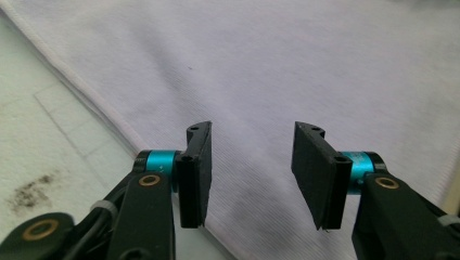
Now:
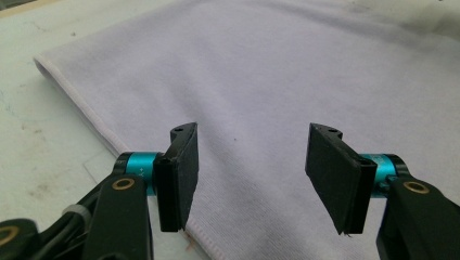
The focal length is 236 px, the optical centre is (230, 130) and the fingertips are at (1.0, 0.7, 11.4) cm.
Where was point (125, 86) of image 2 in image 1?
[84, 25]
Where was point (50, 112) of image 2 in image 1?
[1, 47]
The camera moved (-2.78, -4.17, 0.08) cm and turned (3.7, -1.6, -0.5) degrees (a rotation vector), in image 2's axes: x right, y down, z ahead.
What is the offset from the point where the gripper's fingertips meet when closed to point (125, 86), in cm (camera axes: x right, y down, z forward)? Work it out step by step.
Same point in image 1: (84, 25)
Lens distortion: small
Without the rotation = (84, 25) rotated by (-3.7, 1.6, 0.5) degrees = (97, 43)
Disparity in y = 43 - 86 = -43 px
Pixels from centre = 43 - 130 = -87 px
Depth = (focal length * move down - pixels from centre * move ahead) / disparity = (236 * (-4.17) - (-87) * 0.08) / (-43) = (-984.12 - (-6.96)) / (-43) = -977.16 / (-43) = 22.7 cm
Right of the camera = (x - centre x) * depth / focal length = (125 - 230) * 22.7 / 236 = -10.1 cm
Down from the camera = (y - centre y) * depth / focal length = (86 - 130) * 22.7 / 236 = -4.2 cm
From the fingertips = (right, down, depth) - fingertips = (-10.1, -4.2, 22.7) - (1.0, 0.7, 11.4) = (-11.1, -4.9, 11.3) cm
Would the fingertips close on that exact spot? no
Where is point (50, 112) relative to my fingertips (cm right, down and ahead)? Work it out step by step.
Same point in image 1: (1, 47)
Lens distortion: small
Without the rotation = (1, 47) rotated by (-3.7, 1.6, 0.5) degrees = (18, 64)
Disparity in y = 64 - 112 = -48 px
Pixels from centre = 64 - 130 = -66 px
Depth = (focal length * move down - pixels from centre * move ahead) / disparity = (236 * (-4.17) - (-66) * 0.08) / (-48) = (-984.12 - (-5.28)) / (-48) = -978.84 / (-48) = 20.4 cm
Right of the camera = (x - centre x) * depth / focal length = (50 - 230) * 20.4 / 236 = -15.6 cm
Down from the camera = (y - centre y) * depth / focal length = (112 - 130) * 20.4 / 236 = -1.6 cm
From the fingertips = (right, down, depth) - fingertips = (-15.6, -1.6, 20.4) - (1.0, 0.7, 11.4) = (-16.6, -2.3, 9.0) cm
Would the fingertips close on that exact spot? no
